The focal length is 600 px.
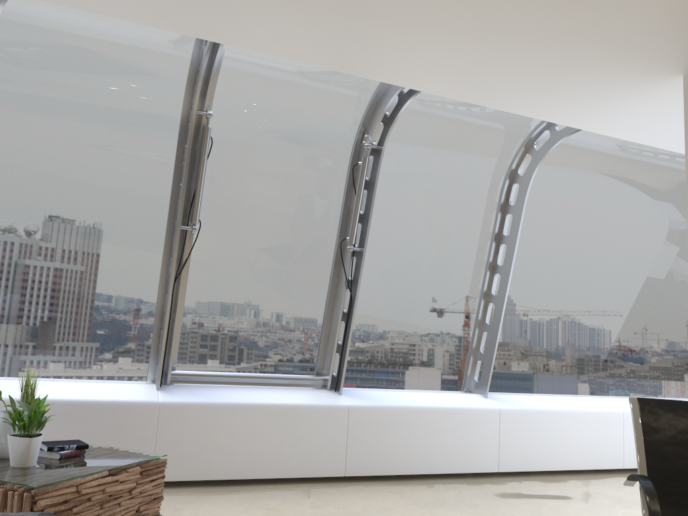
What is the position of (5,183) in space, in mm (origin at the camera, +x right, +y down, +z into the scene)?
(-2471, -541, 4344)

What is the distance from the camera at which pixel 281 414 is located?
481cm

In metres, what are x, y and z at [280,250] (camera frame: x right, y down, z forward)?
(-0.55, -0.07, 5.15)

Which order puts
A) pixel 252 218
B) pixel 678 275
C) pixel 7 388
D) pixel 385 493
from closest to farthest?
1. pixel 7 388
2. pixel 385 493
3. pixel 252 218
4. pixel 678 275

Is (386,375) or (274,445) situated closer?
(274,445)

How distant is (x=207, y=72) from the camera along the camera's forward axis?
4.46 meters

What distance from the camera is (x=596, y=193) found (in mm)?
6185

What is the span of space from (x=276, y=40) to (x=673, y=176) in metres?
4.77

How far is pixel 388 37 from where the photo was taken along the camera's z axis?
344 centimetres

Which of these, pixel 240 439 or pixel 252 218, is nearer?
pixel 240 439

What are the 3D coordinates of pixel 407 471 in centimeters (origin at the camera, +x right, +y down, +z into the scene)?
(55, 185, 517)

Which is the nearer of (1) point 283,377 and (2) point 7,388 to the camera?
(2) point 7,388

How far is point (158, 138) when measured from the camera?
4652 millimetres

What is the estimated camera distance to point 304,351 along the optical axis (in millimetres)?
5387

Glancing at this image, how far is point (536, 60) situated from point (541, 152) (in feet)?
6.35

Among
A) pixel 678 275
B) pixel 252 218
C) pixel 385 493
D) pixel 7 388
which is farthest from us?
pixel 678 275

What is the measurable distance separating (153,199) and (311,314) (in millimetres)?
1681

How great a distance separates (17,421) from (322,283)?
2.79 meters

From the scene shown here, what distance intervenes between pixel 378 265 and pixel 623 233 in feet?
9.44

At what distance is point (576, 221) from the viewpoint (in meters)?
6.20

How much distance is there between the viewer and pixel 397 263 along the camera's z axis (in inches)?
219

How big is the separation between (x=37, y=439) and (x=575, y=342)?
532cm

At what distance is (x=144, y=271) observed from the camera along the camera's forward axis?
478 cm
